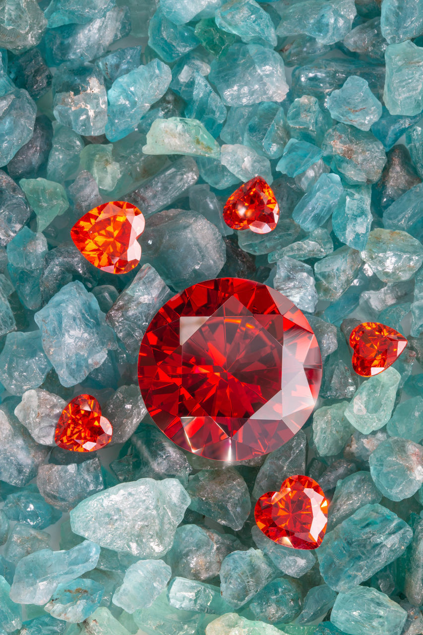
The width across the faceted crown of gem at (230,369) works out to 2.0 centimeters.
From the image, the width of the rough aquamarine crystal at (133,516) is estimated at 0.8 centimeters.
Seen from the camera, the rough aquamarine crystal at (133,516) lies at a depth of 10.5 centimeters.
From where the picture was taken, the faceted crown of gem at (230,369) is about 10.3 centimeters away.
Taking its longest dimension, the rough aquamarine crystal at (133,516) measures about 1.3 centimeters.
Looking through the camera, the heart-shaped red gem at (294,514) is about 10.5 centimeters away.
